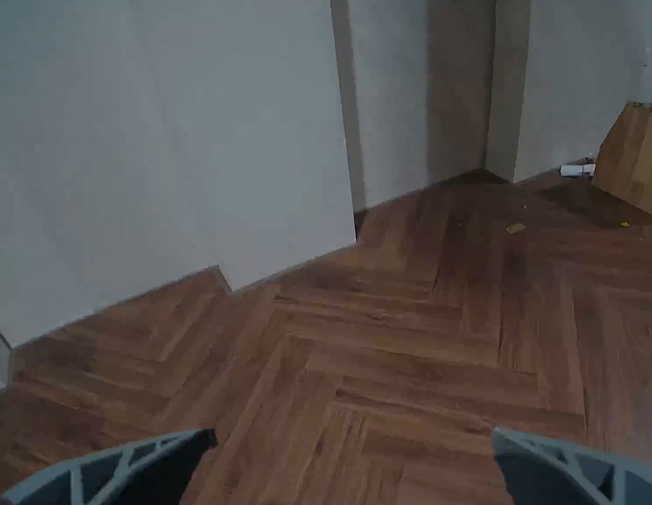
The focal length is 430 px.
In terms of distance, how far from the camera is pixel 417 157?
1809 mm

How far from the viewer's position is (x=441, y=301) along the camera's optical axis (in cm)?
128.0

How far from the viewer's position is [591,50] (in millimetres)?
1686

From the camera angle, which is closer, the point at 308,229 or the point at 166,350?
the point at 166,350

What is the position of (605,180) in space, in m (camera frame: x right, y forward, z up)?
(1.161, 1.679, 0.327)

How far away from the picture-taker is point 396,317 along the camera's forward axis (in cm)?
124.9

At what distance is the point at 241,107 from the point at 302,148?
0.726 ft

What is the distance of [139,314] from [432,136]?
1.32 meters

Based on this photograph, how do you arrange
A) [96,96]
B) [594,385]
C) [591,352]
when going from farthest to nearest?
[96,96], [591,352], [594,385]

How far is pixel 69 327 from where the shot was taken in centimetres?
143.2

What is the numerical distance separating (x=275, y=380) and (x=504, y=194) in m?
1.25

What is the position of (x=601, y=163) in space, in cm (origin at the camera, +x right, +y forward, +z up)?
(113.0, 166.4, 39.0)

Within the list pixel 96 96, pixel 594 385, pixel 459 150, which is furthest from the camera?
pixel 459 150

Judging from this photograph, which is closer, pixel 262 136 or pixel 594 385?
pixel 594 385

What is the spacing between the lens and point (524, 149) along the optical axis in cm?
178.4

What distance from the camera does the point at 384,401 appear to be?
39.61 inches

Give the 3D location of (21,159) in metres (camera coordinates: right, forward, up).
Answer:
(-0.870, 1.183, 0.281)

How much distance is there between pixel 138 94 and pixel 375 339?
97.7cm

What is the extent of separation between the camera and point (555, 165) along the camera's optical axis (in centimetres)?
192.0

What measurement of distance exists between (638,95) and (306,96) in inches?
70.39

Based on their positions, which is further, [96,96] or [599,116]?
[599,116]

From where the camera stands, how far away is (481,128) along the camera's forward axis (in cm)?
187.7

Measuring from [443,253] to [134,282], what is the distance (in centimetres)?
109.3
